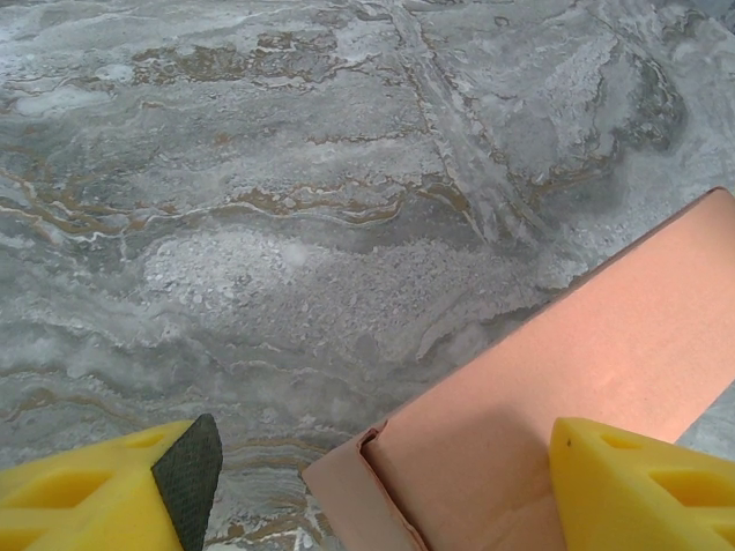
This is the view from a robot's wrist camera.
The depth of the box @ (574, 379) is 10.2 centimeters.
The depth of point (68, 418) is 16.4 centimeters.
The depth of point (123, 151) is 21.5 centimeters.
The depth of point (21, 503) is 6.1 centimeters.
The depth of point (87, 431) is 16.4 centimeters.
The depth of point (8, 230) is 18.7 centimeters.
